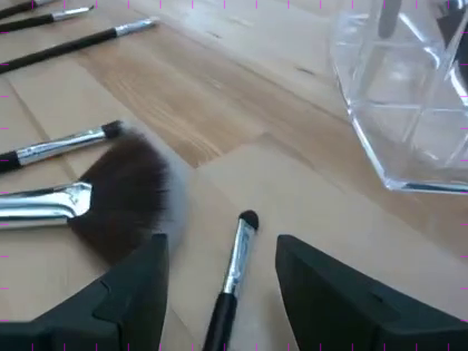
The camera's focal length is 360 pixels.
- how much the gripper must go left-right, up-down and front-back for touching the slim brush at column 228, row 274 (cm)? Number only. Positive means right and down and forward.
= (0.3, 1.4, 0.6)
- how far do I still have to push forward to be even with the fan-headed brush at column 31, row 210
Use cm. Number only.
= 2.7
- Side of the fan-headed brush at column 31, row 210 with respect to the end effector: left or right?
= left
